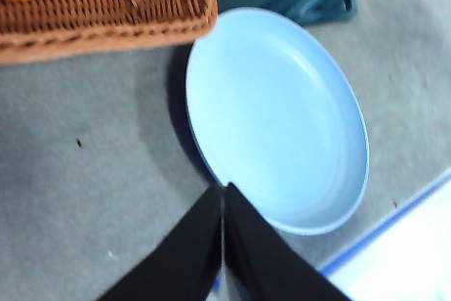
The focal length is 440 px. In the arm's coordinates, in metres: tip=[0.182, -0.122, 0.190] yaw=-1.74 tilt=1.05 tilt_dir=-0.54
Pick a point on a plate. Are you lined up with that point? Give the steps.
Plate: pixel (277, 122)
Going straight down, the gripper lands at: (58, 291)
Gap right in the image ≈ 0.166 m
Gap up in the image ≈ 0.152 m
Image right, in the arm's axes = (cos(yaw), sin(yaw)) = (cos(-1.74), sin(-1.74)) = (-0.168, -0.986)
Image up, in the arm's axes = (-sin(yaw), cos(yaw)) = (0.986, -0.168)
Move = gap right × image right + gap up × image up = 0.166 × (-0.168, -0.986) + 0.152 × (0.986, -0.168) = (0.122, -0.189) m
Goal = tip + move = (0.182, -0.122) + (0.122, -0.189) = (0.304, -0.311) m
Length of the move = √(0.122² + (-0.189)²) = 0.225 m
Lined up (within 0.02 m)? 0.225 ≥ 0.02, so no
